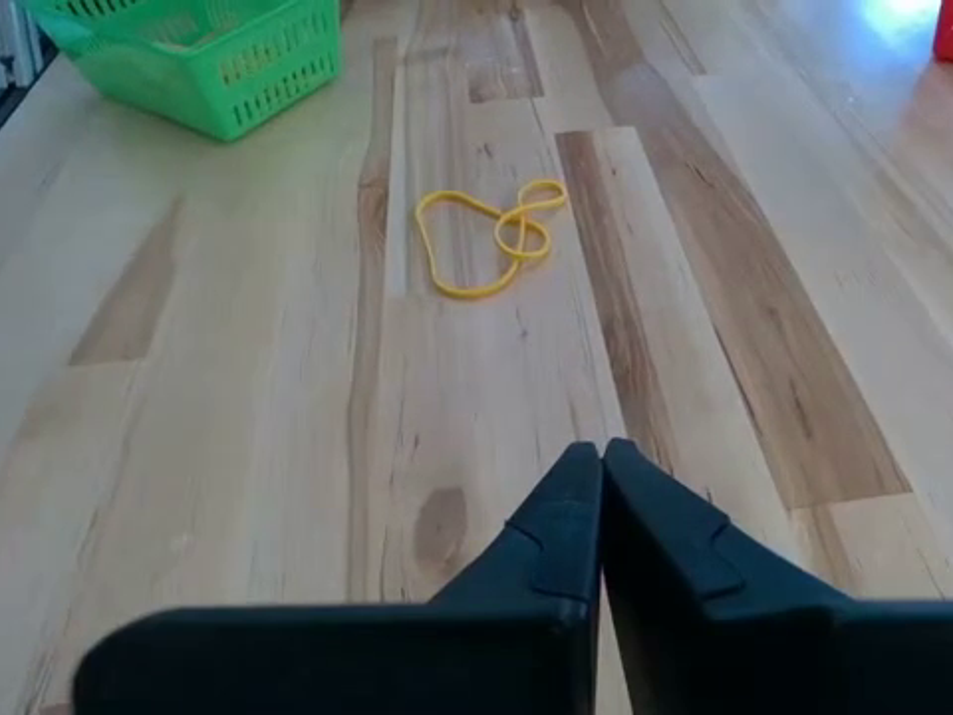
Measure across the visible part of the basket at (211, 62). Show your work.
Actual size ≈ 14.8 cm
Edge pixels: (80, 70), (340, 70)
Apparent size = 340 - 80 = 260 px
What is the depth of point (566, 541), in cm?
6.8
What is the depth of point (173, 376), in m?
0.248
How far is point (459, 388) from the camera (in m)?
0.240
